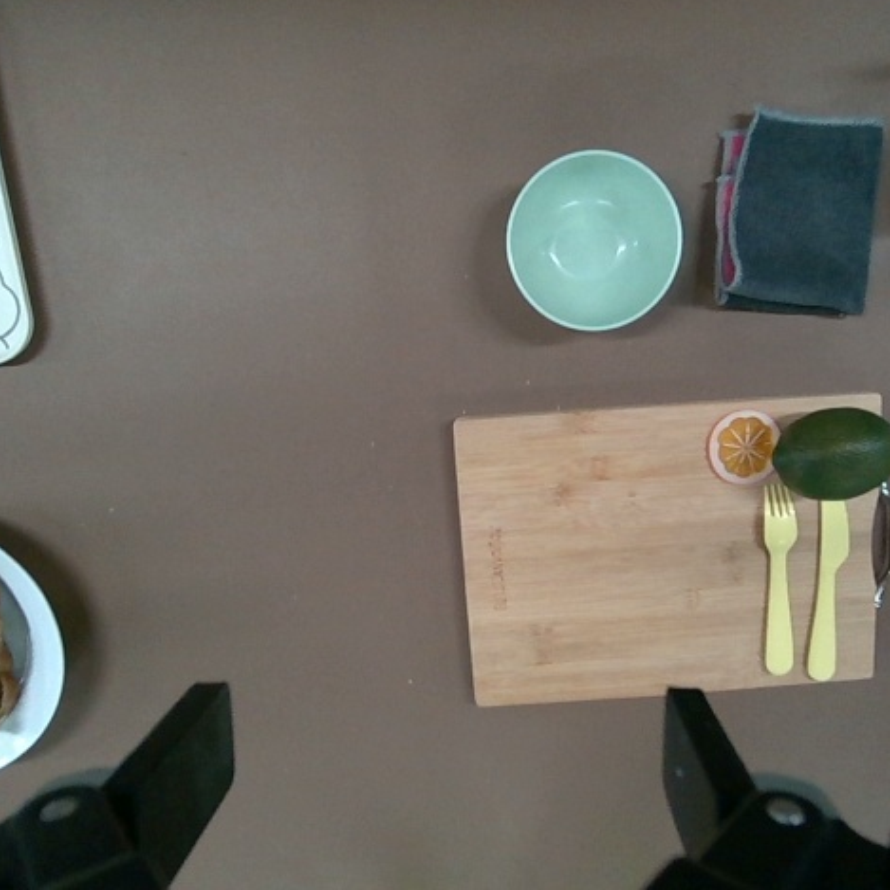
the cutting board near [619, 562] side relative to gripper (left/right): Right
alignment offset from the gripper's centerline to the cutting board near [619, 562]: Right 10.6 cm / down 8.7 cm
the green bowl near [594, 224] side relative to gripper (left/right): Right
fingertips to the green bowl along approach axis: 39.2 cm
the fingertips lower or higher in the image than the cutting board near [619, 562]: Lower
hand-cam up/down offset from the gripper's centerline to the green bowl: Up 17.0 cm
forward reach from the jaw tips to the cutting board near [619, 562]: 40.8 cm
